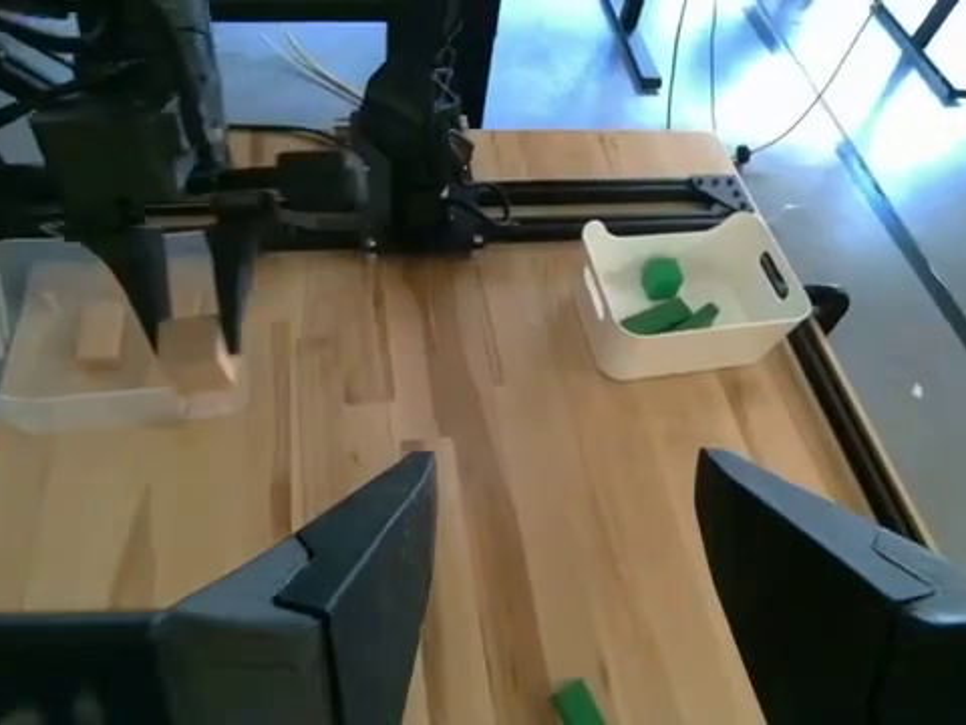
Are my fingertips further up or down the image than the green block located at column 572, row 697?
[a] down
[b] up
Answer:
[b]
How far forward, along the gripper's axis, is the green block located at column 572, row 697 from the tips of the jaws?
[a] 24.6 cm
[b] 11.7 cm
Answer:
[a]
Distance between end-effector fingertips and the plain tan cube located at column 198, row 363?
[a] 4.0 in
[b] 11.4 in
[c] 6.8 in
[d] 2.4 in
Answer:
[b]
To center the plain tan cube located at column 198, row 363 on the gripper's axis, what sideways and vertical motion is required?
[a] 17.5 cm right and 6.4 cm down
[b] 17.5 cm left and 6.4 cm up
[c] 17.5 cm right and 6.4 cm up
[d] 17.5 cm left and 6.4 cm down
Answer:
[d]
